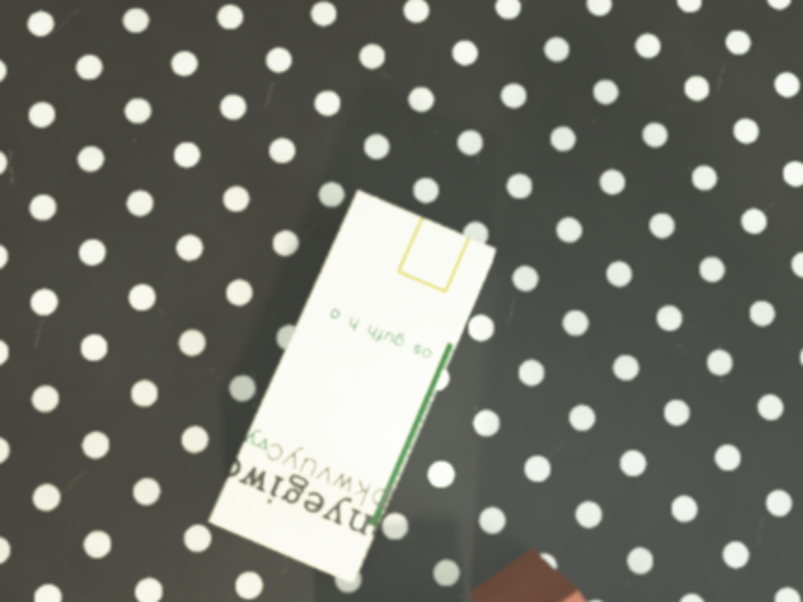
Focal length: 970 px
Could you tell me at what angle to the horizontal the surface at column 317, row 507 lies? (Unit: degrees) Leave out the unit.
0
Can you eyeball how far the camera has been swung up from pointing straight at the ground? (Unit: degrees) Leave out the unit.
9
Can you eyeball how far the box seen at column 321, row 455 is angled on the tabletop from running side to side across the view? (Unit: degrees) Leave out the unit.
66
